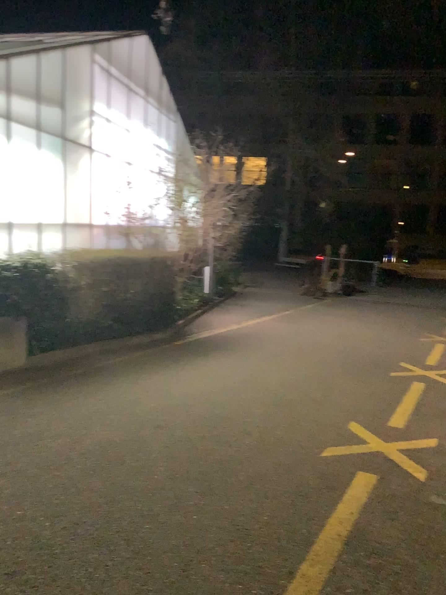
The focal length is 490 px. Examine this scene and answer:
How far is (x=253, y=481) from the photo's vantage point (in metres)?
3.57

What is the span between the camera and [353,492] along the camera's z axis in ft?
11.3

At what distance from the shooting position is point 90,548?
2.73m

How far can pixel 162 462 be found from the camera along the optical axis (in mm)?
3828

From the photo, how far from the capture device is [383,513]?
126 inches

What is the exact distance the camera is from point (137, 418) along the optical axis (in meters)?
4.70

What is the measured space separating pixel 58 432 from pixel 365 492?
2567mm

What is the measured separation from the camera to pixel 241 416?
484 centimetres

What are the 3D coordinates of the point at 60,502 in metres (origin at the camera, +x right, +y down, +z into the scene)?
(-1.04, 1.36, 3.18)

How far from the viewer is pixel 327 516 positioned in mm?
3145

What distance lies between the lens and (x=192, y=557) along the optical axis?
269cm

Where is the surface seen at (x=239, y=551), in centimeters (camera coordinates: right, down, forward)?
(10, 146, 277)

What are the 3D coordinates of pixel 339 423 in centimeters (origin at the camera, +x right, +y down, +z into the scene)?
(111, 125, 466)

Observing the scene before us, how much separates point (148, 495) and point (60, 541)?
688 millimetres
